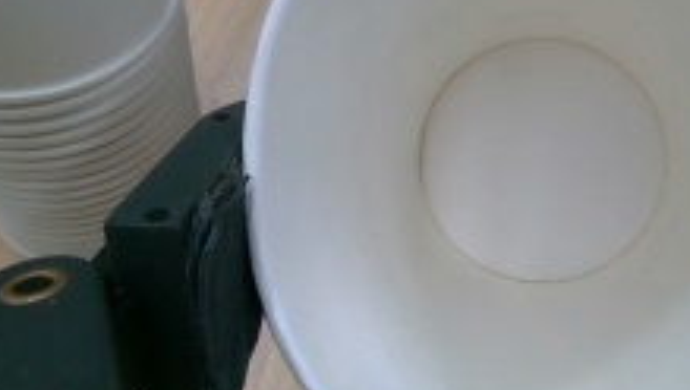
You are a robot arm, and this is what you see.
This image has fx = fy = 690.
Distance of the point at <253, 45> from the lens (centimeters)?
29.4 cm
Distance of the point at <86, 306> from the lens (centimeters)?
6.8 cm
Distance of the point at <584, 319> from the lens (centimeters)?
10.1 cm
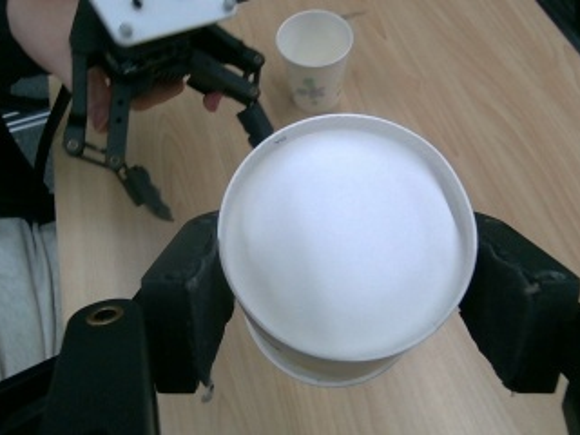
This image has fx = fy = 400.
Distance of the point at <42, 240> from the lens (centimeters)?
42.7 cm
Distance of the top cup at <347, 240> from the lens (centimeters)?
8.4 cm
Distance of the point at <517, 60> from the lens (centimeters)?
43.5 cm
